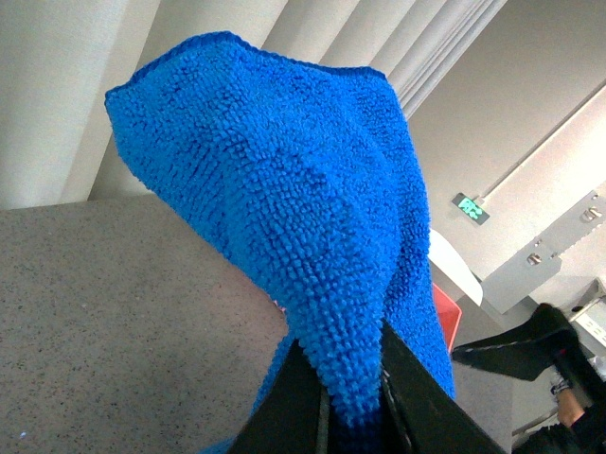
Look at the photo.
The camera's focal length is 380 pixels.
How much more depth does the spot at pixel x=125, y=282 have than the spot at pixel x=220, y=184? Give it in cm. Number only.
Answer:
34.9
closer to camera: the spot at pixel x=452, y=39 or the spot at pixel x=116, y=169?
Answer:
spot at pixel x=116, y=169
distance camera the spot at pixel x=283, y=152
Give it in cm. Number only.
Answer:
9.2
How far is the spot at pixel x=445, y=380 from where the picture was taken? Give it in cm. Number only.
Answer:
13.1
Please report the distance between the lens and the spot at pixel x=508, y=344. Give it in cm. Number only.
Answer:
29.9
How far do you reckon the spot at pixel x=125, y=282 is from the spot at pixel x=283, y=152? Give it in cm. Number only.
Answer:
40.8
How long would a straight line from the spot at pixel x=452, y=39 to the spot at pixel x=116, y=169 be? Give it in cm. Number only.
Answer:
82.5
